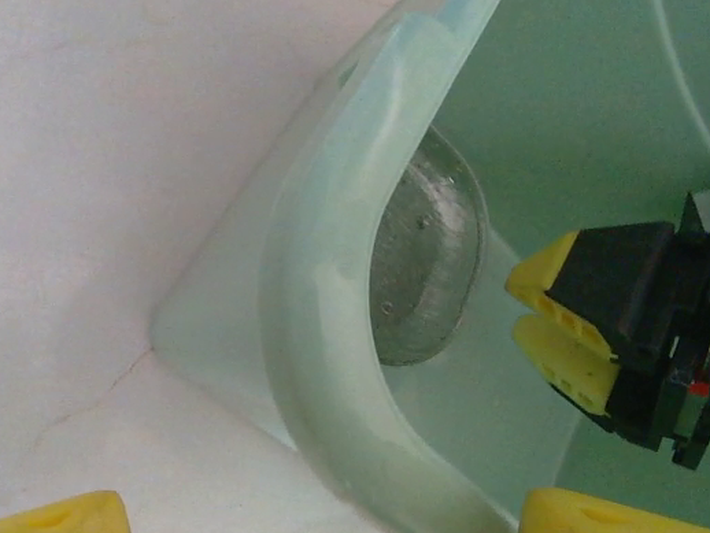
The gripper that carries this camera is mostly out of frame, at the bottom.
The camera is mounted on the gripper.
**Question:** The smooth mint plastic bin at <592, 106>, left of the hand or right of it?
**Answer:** right

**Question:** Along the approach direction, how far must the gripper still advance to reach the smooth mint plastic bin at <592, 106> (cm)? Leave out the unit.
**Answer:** 22

